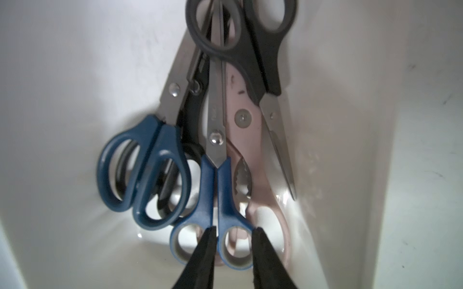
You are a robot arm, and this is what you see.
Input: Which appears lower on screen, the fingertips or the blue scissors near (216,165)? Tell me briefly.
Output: In the picture, the fingertips appear lower than the blue scissors near (216,165).
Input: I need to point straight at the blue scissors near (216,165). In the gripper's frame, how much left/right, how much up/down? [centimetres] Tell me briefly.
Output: Move 0.9 centimeters left and 3.3 centimeters up.
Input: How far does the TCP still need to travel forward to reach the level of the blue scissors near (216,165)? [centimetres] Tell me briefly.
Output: Approx. 1.9 centimeters.
